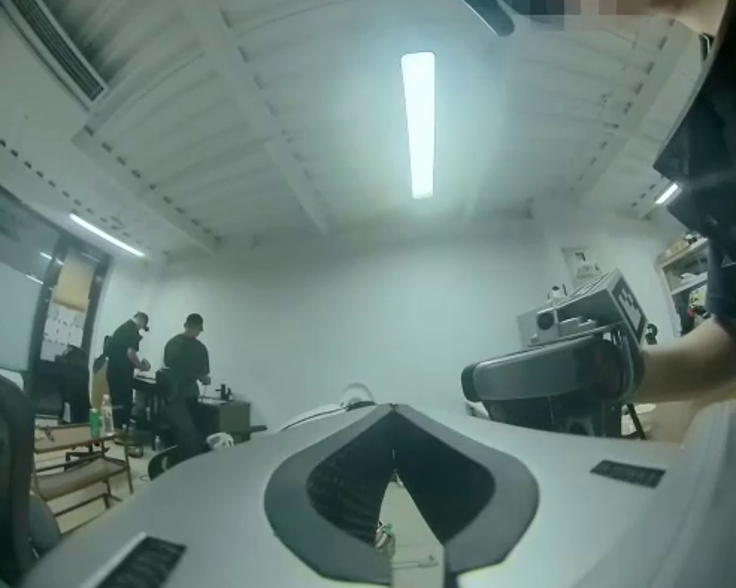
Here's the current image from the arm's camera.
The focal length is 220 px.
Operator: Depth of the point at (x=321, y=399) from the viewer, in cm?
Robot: about 220.3 cm
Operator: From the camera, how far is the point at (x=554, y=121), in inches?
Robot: about 51.8 in
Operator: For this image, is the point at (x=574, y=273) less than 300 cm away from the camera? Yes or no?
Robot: yes
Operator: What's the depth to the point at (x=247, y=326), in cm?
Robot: about 262.0 cm
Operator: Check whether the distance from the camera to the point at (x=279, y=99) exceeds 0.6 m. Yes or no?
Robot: yes
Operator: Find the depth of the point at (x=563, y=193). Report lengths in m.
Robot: about 2.145 m
